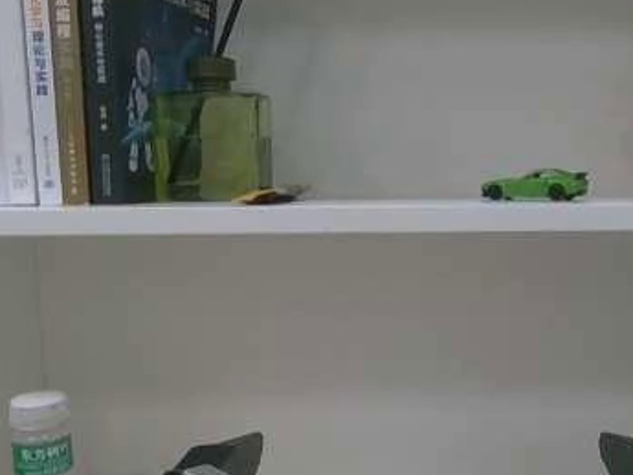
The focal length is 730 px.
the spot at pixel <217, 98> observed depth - 60.1 centimetres
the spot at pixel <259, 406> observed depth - 74.9 centimetres
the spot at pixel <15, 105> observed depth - 55.7 centimetres
